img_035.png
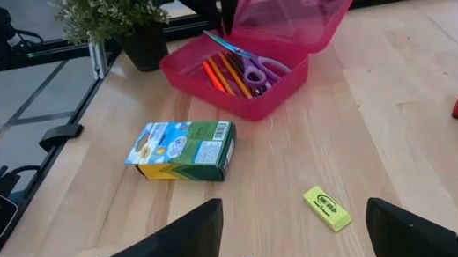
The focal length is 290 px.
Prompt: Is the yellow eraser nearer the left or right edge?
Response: Right.

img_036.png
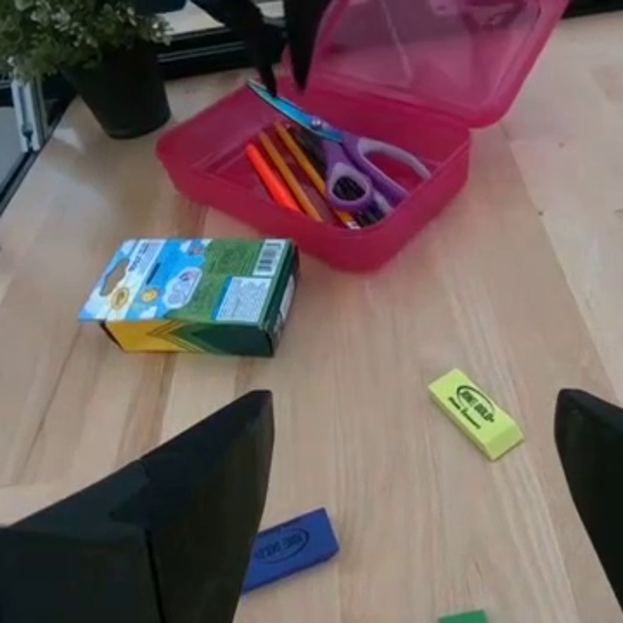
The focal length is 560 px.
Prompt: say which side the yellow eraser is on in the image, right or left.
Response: Right.

